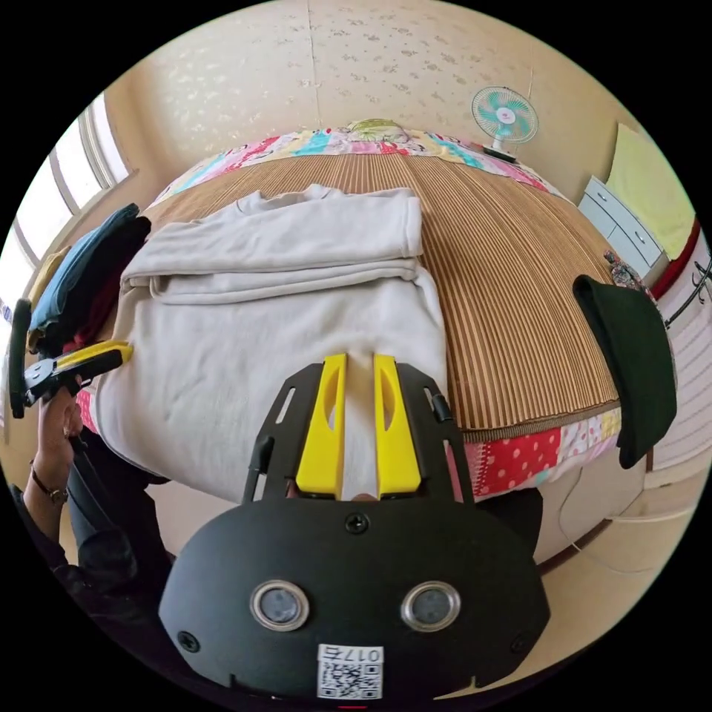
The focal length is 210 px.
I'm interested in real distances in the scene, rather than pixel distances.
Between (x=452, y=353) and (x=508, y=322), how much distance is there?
0.101 metres

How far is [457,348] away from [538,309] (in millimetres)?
168

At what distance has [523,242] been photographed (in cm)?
29.5

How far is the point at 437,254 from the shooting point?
261 millimetres

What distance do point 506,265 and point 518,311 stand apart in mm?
97

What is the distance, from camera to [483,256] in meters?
0.266

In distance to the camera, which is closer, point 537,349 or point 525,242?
point 537,349

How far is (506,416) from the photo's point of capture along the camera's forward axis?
0.167 metres

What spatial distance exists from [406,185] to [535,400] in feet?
1.617

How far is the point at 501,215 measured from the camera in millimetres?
332

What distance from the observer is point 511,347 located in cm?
20.0

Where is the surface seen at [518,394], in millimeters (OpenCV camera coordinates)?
(169, 33, 176)

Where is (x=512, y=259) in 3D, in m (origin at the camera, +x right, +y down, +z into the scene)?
(0.260, -0.171, 0.264)

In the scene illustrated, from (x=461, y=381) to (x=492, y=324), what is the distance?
89 millimetres

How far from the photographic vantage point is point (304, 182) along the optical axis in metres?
0.397

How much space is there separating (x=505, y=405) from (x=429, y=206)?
37.7 cm

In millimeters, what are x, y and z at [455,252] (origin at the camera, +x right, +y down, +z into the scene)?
(146, -163, 263)

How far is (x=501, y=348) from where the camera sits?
0.650ft

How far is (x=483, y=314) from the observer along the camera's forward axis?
216 millimetres
